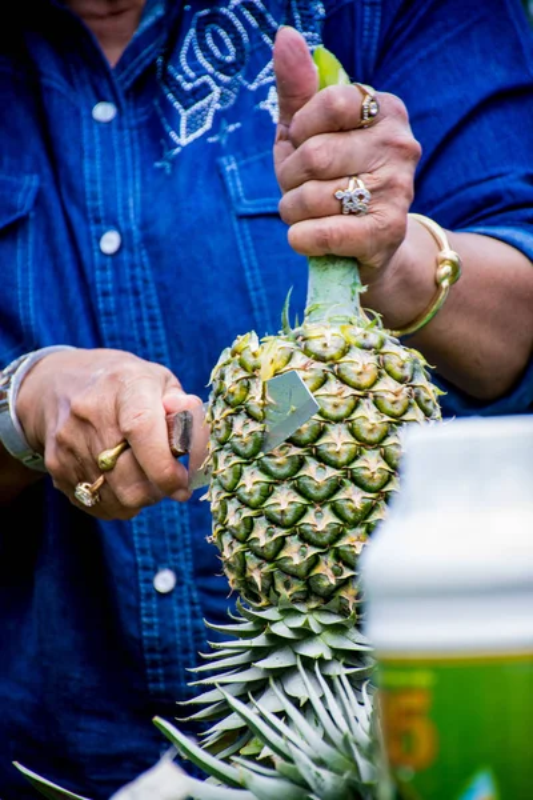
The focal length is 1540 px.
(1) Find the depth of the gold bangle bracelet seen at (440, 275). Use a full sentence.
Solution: Looking through the camera, the gold bangle bracelet seen at (440, 275) is about 85.1 centimetres away.
